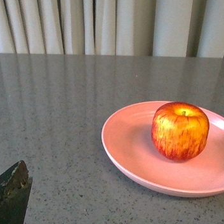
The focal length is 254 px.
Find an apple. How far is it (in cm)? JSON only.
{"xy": [180, 130], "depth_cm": 29.0}
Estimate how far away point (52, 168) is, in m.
0.318
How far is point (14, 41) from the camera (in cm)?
71.6
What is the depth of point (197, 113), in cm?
30.8
